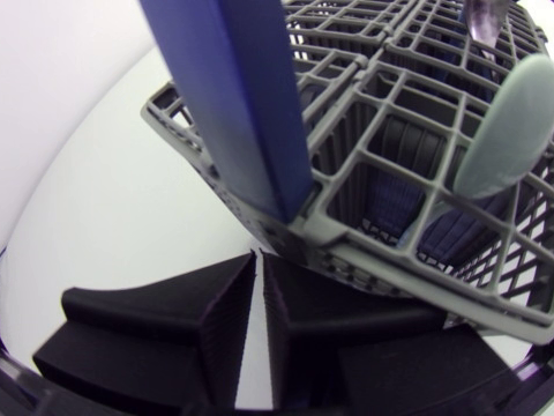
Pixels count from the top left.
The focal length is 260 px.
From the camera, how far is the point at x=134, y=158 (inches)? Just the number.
11.8
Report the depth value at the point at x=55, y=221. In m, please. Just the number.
0.311
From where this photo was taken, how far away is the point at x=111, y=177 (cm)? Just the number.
30.1
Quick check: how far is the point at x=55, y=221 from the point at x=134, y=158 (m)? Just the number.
0.193
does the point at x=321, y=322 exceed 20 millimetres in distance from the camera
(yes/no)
Yes.
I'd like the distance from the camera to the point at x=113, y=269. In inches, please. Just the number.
9.2
